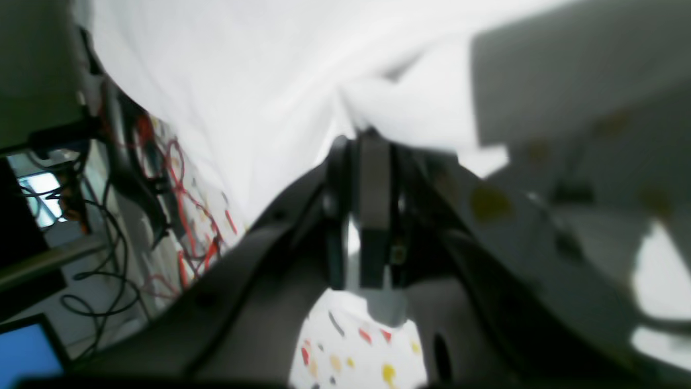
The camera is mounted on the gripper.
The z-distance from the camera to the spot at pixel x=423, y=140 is 0.110 meters.
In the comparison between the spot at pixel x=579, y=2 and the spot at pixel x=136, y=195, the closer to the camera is the spot at pixel x=579, y=2.
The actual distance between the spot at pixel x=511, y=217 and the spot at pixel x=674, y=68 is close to 0.048 meters.
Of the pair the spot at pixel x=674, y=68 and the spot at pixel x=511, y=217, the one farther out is the spot at pixel x=511, y=217.
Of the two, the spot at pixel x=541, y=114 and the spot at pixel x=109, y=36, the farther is the spot at pixel x=109, y=36.
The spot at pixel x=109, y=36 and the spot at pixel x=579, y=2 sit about 0.429 meters from each other.
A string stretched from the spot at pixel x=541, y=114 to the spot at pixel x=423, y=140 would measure 0.036 meters.
